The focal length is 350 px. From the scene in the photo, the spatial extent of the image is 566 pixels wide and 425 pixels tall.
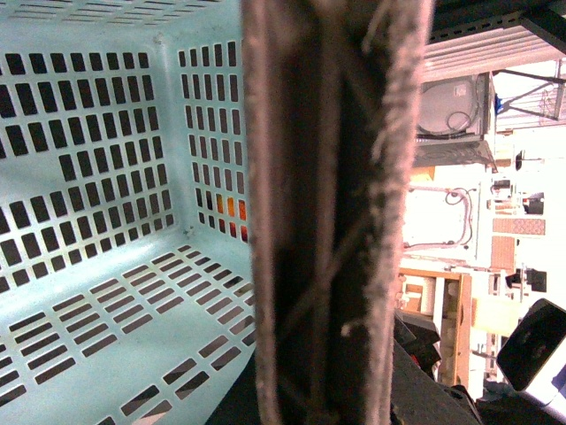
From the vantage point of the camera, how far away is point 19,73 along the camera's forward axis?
13.2cm

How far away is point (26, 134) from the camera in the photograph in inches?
5.39

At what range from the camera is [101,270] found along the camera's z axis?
170mm

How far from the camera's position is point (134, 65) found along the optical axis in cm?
15.7

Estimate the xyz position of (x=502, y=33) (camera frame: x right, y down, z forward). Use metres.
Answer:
(0.421, -0.350, 0.668)

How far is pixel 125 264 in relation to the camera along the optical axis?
17.8 centimetres

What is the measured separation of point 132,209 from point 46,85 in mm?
63

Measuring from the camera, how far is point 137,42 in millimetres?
155

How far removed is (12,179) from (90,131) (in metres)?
0.04

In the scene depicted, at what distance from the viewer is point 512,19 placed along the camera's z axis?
2.003ft

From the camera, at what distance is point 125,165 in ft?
0.55

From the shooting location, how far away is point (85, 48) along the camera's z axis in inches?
5.60

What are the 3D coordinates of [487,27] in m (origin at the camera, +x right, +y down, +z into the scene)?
(0.378, -0.348, 0.643)

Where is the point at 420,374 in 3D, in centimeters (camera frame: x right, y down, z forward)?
(3.3, 3.8, 8.5)

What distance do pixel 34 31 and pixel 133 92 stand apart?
0.132 ft
